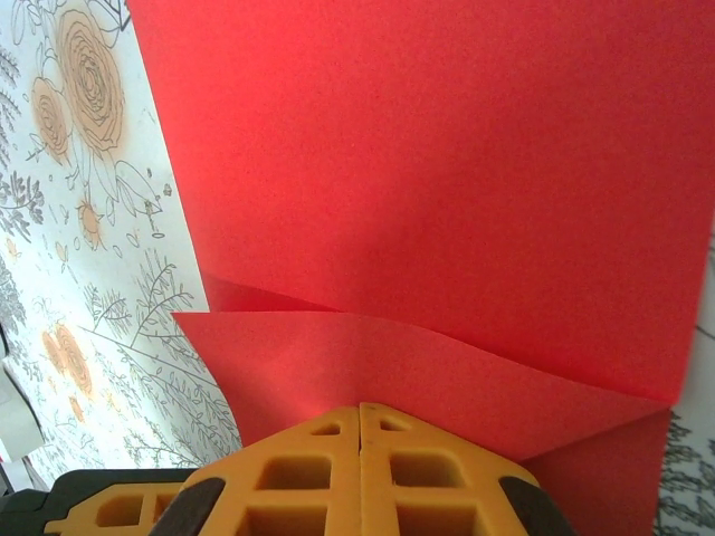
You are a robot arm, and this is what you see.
Find the distance between the spot at (410, 236) and the camera. [m] From the viewpoint of this photo, the spot at (410, 236) is 0.072 m away.
Which has the larger distance to the camera, the spot at (15, 317) or the spot at (62, 83)? Between the spot at (15, 317) and the spot at (62, 83), the greater distance from the camera belongs to the spot at (15, 317).
The spot at (159, 411) is how far from the camera (m)? The camera sees the spot at (159, 411) at a depth of 0.178 m.
I want the one farther from the camera, the spot at (373, 399) or the spot at (475, 213). Given the spot at (373, 399) and the spot at (475, 213), the farther one from the lens is the spot at (373, 399).
What's the depth to the spot at (535, 408) (m)? From the lens, the spot at (535, 408) is about 0.064 m away.
What's the straight distance from the spot at (62, 83) over to the spot at (373, 399) (m)? In the real scene, the spot at (62, 83) and the spot at (373, 399) are separated by 0.140 m, point to point.
How far does the spot at (535, 408) sit from the spot at (15, 317) (m)? The straight-line distance between the spot at (15, 317) and the spot at (535, 408) is 0.371 m.
